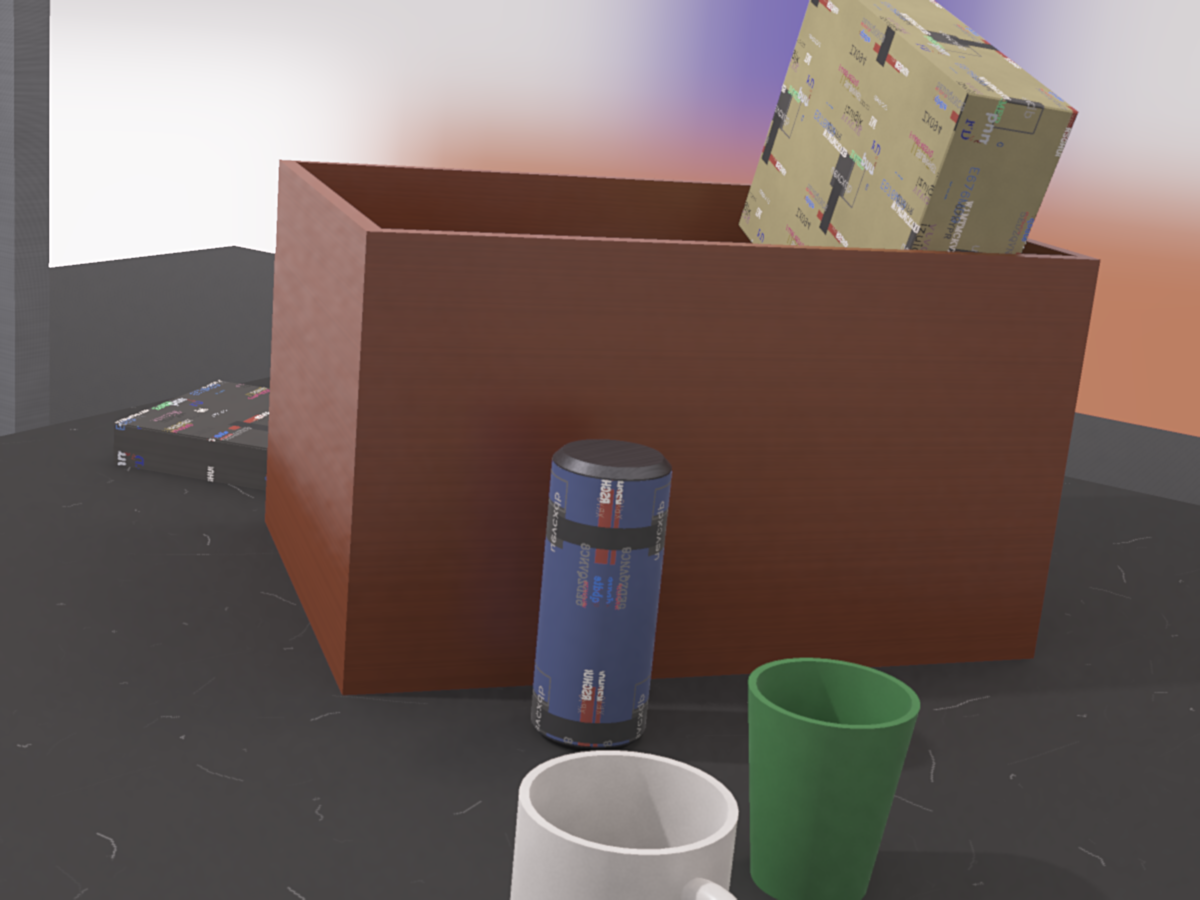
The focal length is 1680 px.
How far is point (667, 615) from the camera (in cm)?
83.9
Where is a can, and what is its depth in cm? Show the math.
Pixel: (600, 593)
Endpoints: (542, 591), (657, 601)
Size in pixels = √((657 − 542)² + (601 − 591)²) = 115 px
Real size ≈ 5.1 cm
Depth = focal length × real size ÷ size in pixels = 1680 × 5.1 ÷ 115 = 74.5 cm
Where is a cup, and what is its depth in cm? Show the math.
Pixel: (823, 773)
Endpoints: (749, 778), (898, 778)
Size in pixels = 898 − 749 = 149 px
Real size ≈ 5.6 cm
Depth = focal length × real size ÷ size in pixels = 1680 × 5.6 ÷ 149 = 63.1 cm
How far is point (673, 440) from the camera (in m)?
0.813
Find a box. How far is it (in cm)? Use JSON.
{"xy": [904, 136], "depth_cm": 85.0}
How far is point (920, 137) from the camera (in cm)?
83.5
